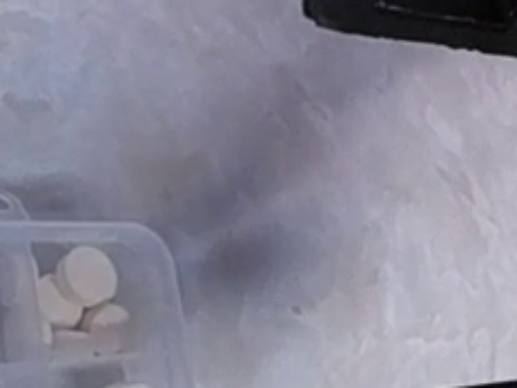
> I need the width of the pill at (x=85, y=277).
13 millimeters.
> For this image, determine the depth of the pill at (x=85, y=277).
A) 166 millimeters B) 57 millimeters C) 97 millimeters D) 33 millimeters
A
